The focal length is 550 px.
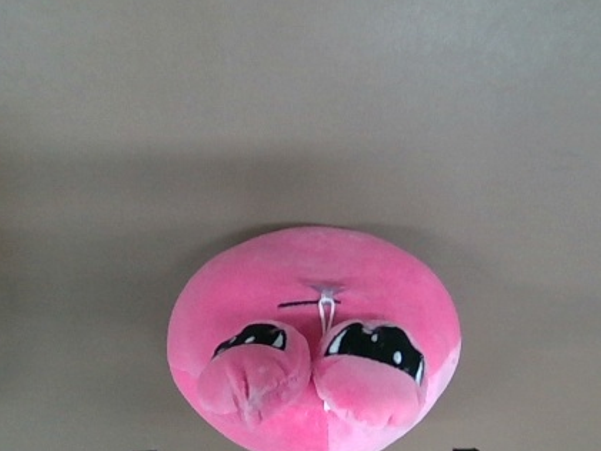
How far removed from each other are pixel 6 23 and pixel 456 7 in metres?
0.31

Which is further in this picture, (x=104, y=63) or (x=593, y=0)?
(x=104, y=63)

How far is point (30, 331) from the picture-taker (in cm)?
45.8

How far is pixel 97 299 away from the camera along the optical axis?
17.54 inches

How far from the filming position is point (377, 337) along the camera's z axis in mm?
264

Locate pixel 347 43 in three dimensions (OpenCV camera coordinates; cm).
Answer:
(3.3, -12.3, 38.3)

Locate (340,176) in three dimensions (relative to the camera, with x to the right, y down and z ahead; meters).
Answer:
(0.030, -0.035, 0.404)

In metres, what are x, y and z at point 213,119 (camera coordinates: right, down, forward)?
(-0.061, -0.075, 0.404)

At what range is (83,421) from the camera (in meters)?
0.47

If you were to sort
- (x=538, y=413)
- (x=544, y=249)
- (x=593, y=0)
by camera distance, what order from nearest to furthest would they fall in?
(x=593, y=0) → (x=544, y=249) → (x=538, y=413)

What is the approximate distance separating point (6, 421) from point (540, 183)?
47.9cm

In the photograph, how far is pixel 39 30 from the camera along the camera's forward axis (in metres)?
0.40

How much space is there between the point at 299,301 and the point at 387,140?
0.15 metres

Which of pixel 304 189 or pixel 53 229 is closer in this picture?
pixel 304 189

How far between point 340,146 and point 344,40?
0.07 meters

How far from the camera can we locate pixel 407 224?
0.41m

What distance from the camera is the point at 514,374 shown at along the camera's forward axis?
1.397ft

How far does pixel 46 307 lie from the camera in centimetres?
45.1

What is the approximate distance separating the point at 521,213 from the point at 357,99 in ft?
0.48

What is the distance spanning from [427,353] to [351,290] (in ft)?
0.19

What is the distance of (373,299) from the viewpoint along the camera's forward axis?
1.008 ft

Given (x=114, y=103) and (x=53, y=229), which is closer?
(x=114, y=103)

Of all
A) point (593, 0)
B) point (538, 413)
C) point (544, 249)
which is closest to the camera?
point (593, 0)
